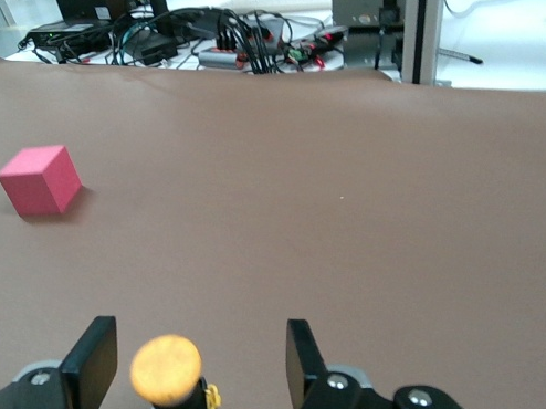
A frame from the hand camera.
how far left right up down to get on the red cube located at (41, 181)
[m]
Left by 0.197 m, up by 0.046 m

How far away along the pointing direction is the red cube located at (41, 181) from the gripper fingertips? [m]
0.315 m

